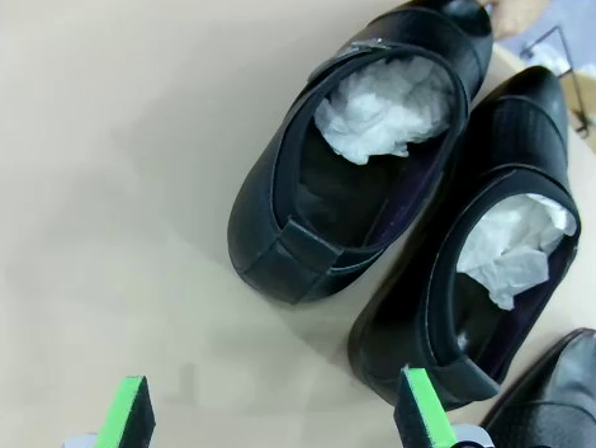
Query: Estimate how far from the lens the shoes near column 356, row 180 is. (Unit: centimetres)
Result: 28.1 centimetres
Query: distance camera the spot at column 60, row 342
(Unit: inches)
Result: 8.9 inches
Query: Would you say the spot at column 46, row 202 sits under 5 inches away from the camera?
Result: no
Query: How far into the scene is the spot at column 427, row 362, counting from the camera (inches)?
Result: 7.4 inches
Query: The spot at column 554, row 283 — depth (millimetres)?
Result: 212 millimetres
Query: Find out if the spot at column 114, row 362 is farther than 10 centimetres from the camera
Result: yes
